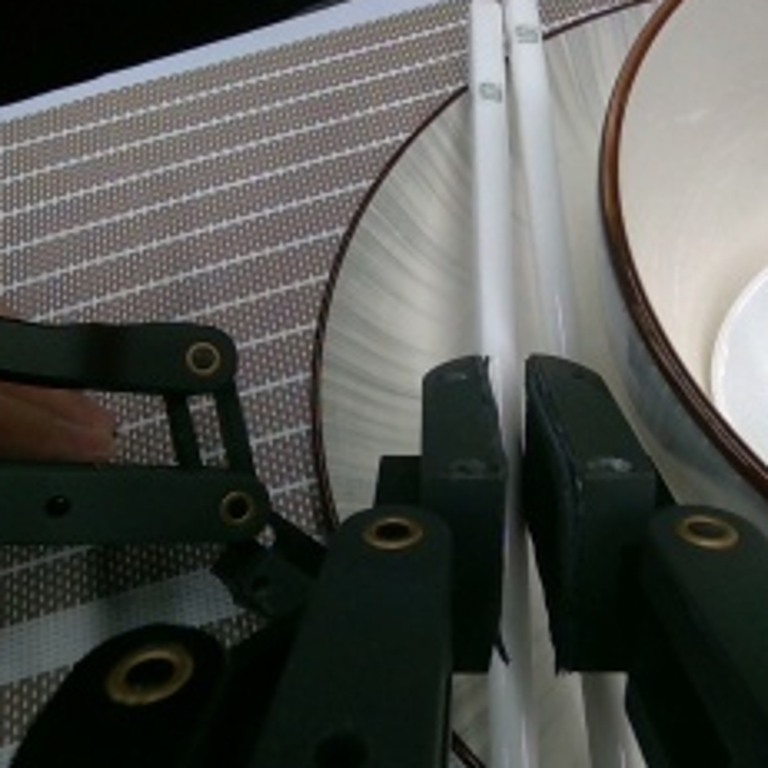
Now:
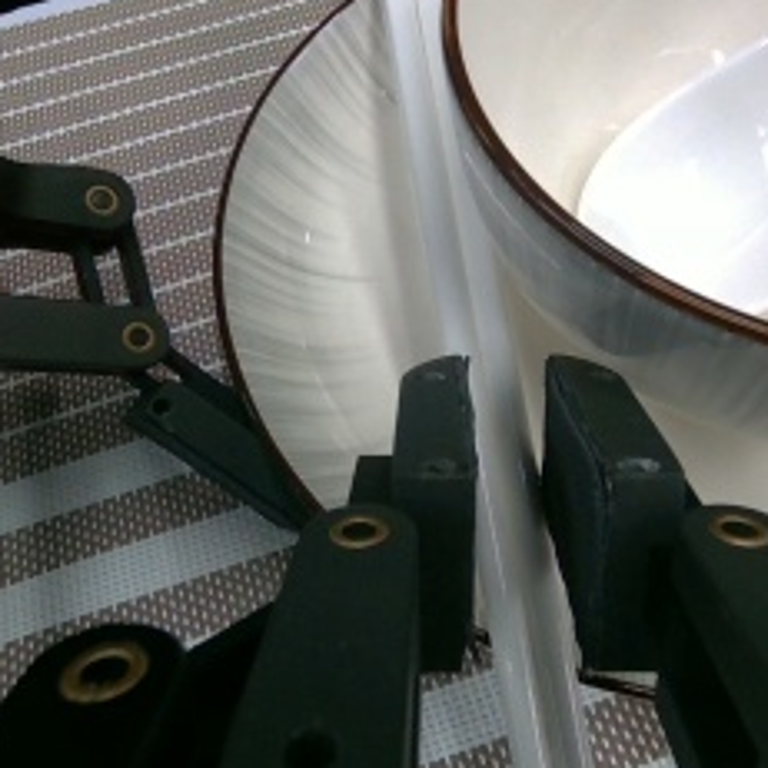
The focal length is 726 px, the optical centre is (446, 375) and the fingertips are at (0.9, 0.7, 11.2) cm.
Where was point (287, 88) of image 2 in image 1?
[389, 195]
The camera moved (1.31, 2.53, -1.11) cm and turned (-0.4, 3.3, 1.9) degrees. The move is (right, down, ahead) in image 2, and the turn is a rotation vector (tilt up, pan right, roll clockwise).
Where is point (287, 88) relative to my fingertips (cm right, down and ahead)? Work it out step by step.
In image 1: (389, 195)
Lens distortion: small
Corrected for the turn = (389, 195) rotated by (0.4, -3.3, -1.9) degrees = (340, 191)
Disparity in y = 191 - 88 = 103 px
Pixels from centre = 191 - 375 = -184 px
Depth = (focal length * move down - pixels from centre * move ahead) / disparity = (726 * 2.53 - (-184) * (-1.11)) / 103 = (1836.78 - 204.24) / 103 = 1632.54 / 103 = 15.8 cm
Right of the camera = (x - centre x) * depth / focal length = (287 - 446) * 15.8 / 726 = -3.5 cm
Down from the camera = (y - centre y) * depth / focal length = (88 - 375) * 15.8 / 726 = -6.2 cm
Offset = (right, down, depth) - fingertips = (-3.5, -6.2, 15.8) - (0.9, 0.7, 11.2) = (-4.4, -6.9, 4.6) cm
Between the fingers? no
